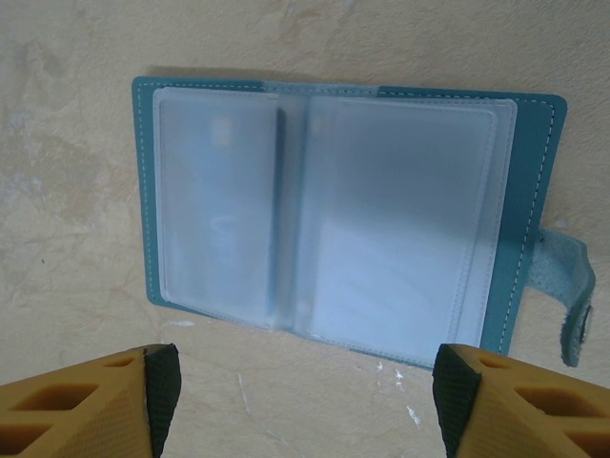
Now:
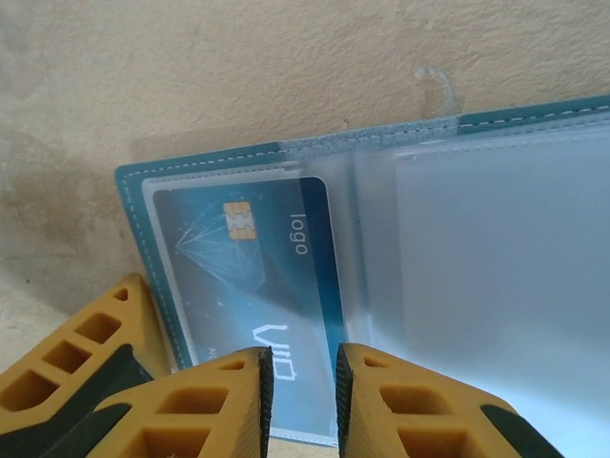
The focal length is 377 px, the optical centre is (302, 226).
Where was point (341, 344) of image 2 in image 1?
on the gripper
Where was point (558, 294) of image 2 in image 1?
[431, 221]
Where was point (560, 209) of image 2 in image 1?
[425, 165]
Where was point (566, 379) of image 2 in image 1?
[443, 280]
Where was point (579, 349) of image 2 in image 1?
[448, 258]
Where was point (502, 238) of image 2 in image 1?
[395, 186]
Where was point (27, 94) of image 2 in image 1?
[60, 107]
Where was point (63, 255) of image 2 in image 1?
[78, 234]
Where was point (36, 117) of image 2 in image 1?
[66, 124]
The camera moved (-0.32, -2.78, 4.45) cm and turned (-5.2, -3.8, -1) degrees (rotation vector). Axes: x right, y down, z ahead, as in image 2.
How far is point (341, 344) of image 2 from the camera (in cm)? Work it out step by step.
Match in image 1: it moves with the camera, so can't triangulate
Estimated depth ≈ 8.9 cm
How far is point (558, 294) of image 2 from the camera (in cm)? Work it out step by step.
Match in image 1: (431, 221)
Lens distortion: small
Without the rotation = (431, 221) rotated by (5.2, 3.8, 1) degrees = (461, 189)
Disparity in y = 189 − 294 = -105 px
Pixels from centre = 189 − 226 = -37 px
Depth = (focal length × move down − pixels from centre × move ahead) ÷ disparity = (377 × (-2.78) − (-37) × 4.45) ÷ (-105) = (-1048.06 − (-164.65)) ÷ (-105) = -883.41 ÷ (-105) = 8.4 cm
